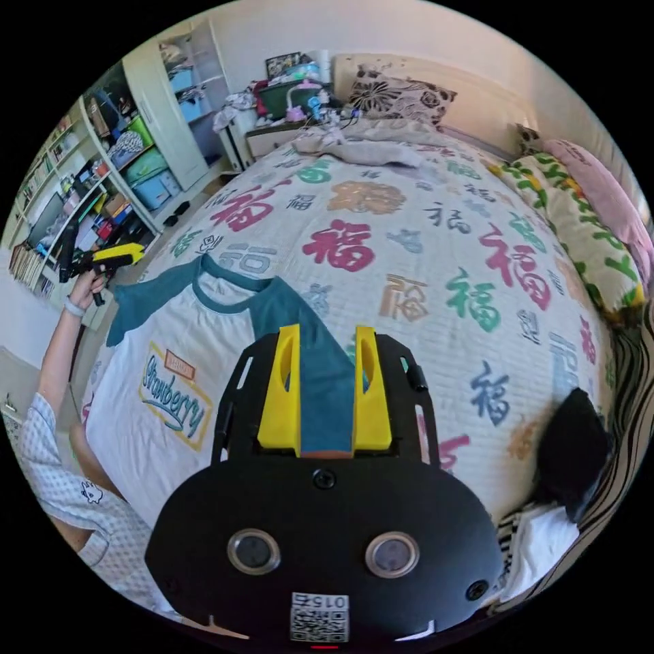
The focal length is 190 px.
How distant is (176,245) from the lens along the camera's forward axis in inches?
14.63

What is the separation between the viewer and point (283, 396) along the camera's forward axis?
0.242 feet

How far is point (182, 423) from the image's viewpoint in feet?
0.68

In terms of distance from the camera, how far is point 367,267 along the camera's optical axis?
0.27 metres

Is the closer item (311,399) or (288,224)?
(311,399)

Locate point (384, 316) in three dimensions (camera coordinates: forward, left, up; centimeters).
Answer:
(23.7, -7.1, 2.1)

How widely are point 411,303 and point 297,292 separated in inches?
6.18

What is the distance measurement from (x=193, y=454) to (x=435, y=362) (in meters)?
0.34

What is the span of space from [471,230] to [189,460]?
2.029 ft

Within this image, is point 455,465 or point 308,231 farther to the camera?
point 308,231

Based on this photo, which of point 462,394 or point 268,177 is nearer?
point 462,394

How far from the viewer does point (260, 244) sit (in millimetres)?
315

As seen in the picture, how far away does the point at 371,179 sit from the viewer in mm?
383

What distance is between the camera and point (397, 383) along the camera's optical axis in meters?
0.08

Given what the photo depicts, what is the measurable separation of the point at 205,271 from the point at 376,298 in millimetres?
293

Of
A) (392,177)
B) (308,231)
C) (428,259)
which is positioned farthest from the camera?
(392,177)

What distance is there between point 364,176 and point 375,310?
403mm

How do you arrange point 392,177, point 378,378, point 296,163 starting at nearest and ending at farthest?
1. point 378,378
2. point 392,177
3. point 296,163

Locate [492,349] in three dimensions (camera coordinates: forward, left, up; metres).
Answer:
(0.201, -0.219, -0.023)

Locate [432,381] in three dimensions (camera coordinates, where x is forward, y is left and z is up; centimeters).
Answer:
(19.9, -12.0, -5.6)

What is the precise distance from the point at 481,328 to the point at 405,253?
0.16 m

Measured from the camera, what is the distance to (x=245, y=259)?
11.91 inches

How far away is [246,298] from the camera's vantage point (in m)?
0.26
